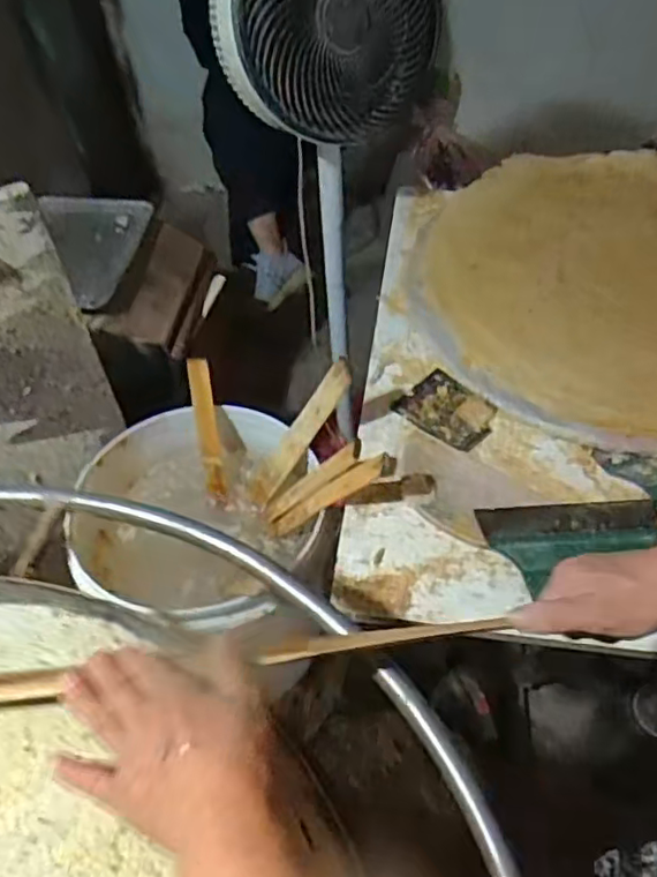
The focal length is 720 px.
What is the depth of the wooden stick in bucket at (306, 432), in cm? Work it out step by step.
Edges: (349, 368), (255, 501)
Physical span ≈ 19.2 cm
Span in the image = √((349 − 255)² + (501 − 368)²) = 163 px
Distance from the camera = focal length × physical span ÷ span in the image = 720 × 19.2 ÷ 163 = 84.8 cm
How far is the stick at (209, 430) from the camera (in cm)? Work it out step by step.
Edges: (196, 358), (221, 503)
Physical span ≈ 18.1 cm
Span in the image = √((221 − 196)² + (503 − 358)²) = 147 px
Distance from the camera = focal length × physical span ÷ span in the image = 720 × 18.1 ÷ 147 = 88.7 cm
